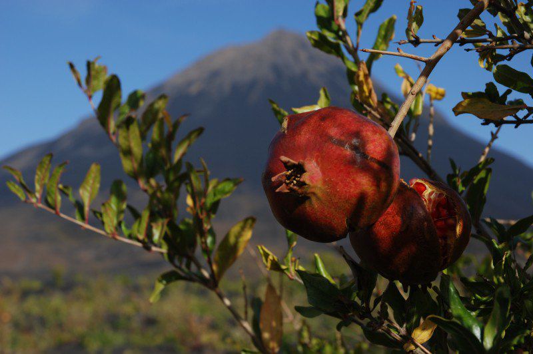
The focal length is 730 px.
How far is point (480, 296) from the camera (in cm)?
52.6
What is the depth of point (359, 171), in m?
0.417
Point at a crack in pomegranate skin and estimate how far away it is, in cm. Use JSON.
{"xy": [440, 215], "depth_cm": 47.4}
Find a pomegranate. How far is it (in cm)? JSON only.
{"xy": [330, 173], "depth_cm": 41.9}
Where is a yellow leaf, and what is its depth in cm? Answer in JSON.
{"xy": [486, 108], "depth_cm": 53.4}
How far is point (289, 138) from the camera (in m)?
0.435
